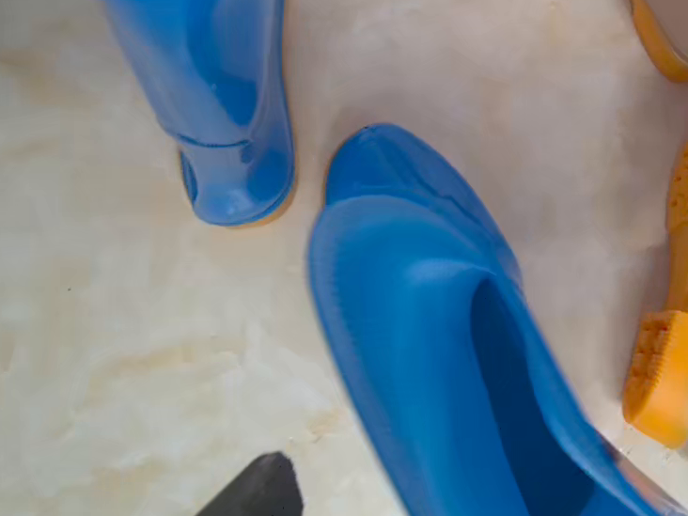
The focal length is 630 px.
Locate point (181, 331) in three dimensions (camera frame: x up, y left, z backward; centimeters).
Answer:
(-3.3, 8.1, -40.3)

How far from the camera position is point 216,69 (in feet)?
0.67

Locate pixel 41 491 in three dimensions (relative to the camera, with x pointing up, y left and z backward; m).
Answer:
(-0.101, 0.136, -0.395)

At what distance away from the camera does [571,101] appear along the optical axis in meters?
0.42

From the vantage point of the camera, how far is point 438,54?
427 millimetres

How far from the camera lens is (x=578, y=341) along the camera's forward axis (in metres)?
0.39

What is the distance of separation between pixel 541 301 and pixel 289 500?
318 mm

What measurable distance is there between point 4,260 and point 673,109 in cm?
42.0

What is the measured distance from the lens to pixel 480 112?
42.0 centimetres

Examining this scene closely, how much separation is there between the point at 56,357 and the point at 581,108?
33.5cm

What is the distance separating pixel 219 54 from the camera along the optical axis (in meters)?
0.20

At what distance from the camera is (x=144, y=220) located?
0.41 m

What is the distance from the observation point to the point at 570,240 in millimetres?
404

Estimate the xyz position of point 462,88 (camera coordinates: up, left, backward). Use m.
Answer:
(0.108, -0.079, -0.423)

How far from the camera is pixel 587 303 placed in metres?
0.40

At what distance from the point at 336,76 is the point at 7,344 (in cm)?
21.6

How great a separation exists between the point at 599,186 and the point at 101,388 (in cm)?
30.7
